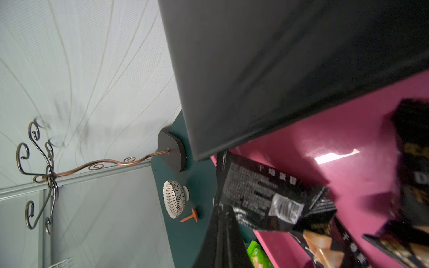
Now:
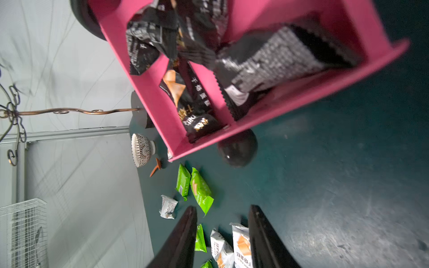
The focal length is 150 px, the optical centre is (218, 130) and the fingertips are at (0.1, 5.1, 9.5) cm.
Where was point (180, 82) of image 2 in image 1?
[336, 249]
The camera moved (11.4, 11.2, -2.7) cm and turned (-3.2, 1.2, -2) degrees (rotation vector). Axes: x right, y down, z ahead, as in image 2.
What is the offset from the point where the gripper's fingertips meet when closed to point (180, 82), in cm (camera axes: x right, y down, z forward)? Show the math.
Match in image 1: (336, 249)
Lens distortion: small
Without the rotation = (336, 249) rotated by (3.2, -1.2, 2) degrees = (322, 238)
Disparity in y = 238 - 82 = 156 px
Pixels from centre = 238 - 130 = 108 px
Depth = (focal length * move down - pixels from centre * move ahead) / disparity = (150 * 11.2 - 108 * (-2.7)) / 156 = (1680 - (-291.6)) / 156 = 1971.6 / 156 = 12.6 cm
Right of the camera: about -3.2 cm
Down from the camera: about -3.8 cm
Offset = (right, down, depth) - fingertips = (-3.2, -3.8, 12.6) - (0.1, 5.1, 9.5) = (-3.3, -8.9, 3.1) cm
Between the fingers? no
